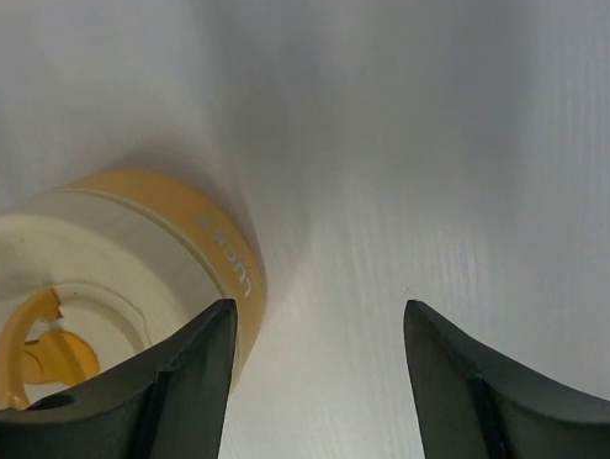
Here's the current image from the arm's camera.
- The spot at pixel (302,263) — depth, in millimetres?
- approx. 218 mm
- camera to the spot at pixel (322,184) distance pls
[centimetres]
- approx. 20.2 cm
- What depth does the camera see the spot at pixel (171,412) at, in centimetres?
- approx. 8.6 cm
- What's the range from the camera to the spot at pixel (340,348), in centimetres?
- approx. 23.0 cm
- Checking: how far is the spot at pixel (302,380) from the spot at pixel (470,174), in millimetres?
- approx. 131 mm
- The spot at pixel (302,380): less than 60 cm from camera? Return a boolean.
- true
